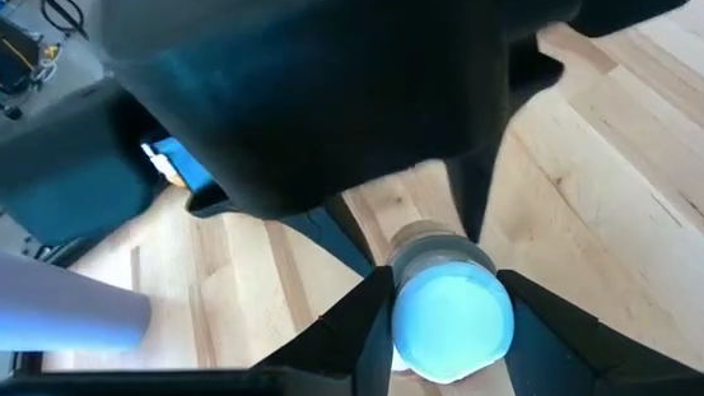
How wide is the white cap from the gripper's point of view?
1: 15 millimeters
2: 27 millimeters
Answer:
2
